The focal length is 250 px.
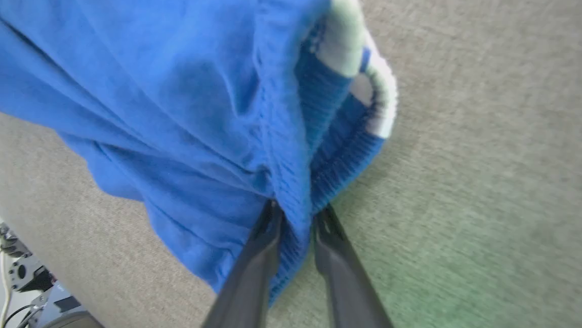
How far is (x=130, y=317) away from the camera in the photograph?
13.6 cm

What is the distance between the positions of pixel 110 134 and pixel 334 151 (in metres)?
0.105

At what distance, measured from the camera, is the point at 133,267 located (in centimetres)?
13.7

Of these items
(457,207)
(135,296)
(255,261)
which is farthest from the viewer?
(135,296)

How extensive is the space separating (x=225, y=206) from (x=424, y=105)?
0.090 meters

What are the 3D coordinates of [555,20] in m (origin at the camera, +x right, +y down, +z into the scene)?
(0.099, -0.054, 0.086)

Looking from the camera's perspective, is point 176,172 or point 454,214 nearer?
point 454,214

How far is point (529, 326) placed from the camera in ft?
0.255

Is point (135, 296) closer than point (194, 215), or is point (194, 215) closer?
point (194, 215)

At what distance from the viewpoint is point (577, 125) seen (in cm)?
8.0

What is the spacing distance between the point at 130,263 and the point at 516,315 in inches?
7.00

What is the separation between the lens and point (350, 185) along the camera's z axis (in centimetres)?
9.8

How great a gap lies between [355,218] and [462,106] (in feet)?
0.190

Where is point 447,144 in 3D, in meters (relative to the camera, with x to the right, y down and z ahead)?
(0.058, -0.007, 0.090)

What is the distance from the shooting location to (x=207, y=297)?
123mm

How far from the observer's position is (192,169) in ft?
0.368

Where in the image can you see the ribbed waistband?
[324, 120]

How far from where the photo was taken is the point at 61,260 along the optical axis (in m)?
0.156
